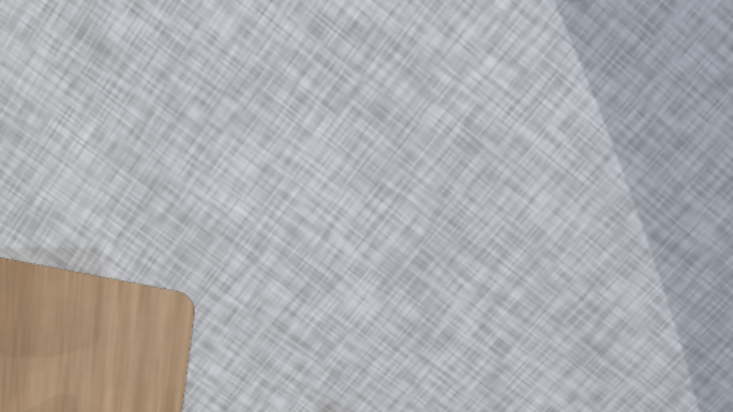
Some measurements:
> Depth estimate for the spot at x=69, y=208, please.
360 millimeters
> Quick one: depth of the spot at x=599, y=6?
318 millimeters
> Report the depth value at the spot at x=483, y=364.
363 millimeters
> Camera distance of the spot at x=425, y=333?
362 millimeters
> How far away does the spot at x=643, y=344 sit from the point where this was shot?
354 millimeters
> I'd like the distance from the camera to the spot at x=603, y=43.
322 millimeters
> So how far away from us is the spot at x=328, y=9 in this picture?
328 millimeters
